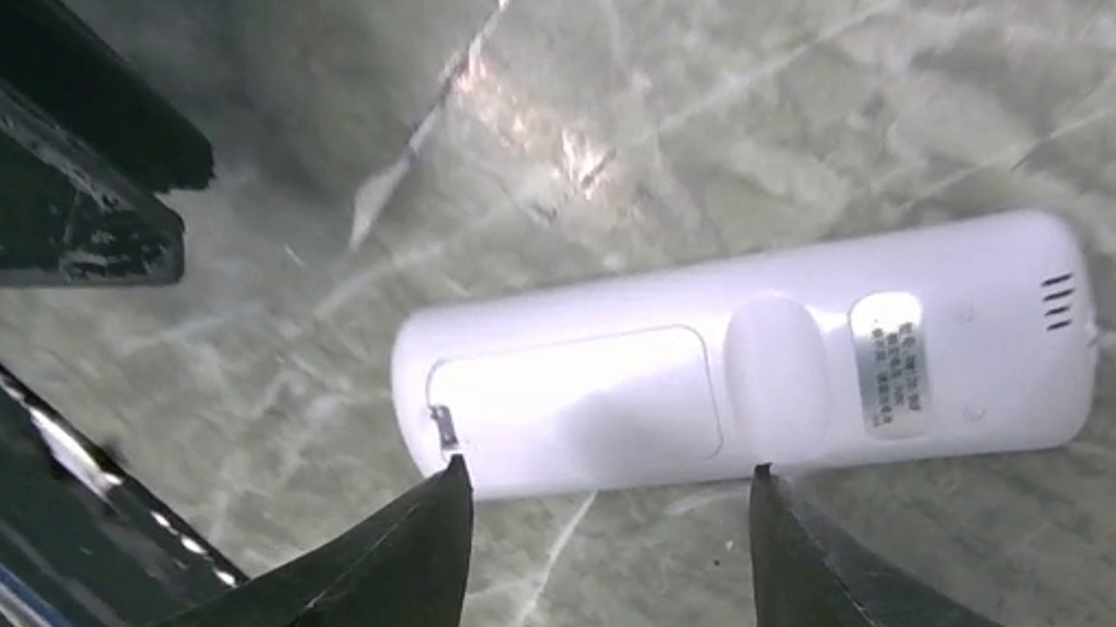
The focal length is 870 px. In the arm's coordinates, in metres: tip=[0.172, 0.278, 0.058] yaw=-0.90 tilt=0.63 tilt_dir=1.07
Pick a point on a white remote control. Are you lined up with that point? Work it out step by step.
White remote control: pixel (924, 343)
Where the gripper would land if it went straight down: (647, 441)
Offset right in the picture ≈ 0.051 m
Offset up in the picture ≈ 0.024 m
Picture right, in the arm's axes = (cos(yaw), sin(yaw)) = (cos(-0.90), sin(-0.90)) = (0.622, -0.783)
Picture up, in the arm's axes = (-sin(yaw), cos(yaw)) = (0.783, 0.622)
Move = offset right × picture right + offset up × picture up = 0.051 × (0.622, -0.783) + 0.024 × (0.783, 0.622) = (0.051, -0.025) m
New position = tip + move = (0.172, 0.278) + (0.051, -0.025) = (0.223, 0.253) m
Distance to move = √(0.051² + (-0.025)²) = 0.057 m
Lined up (within 0.02 m)? 0.057 ≥ 0.02, so no
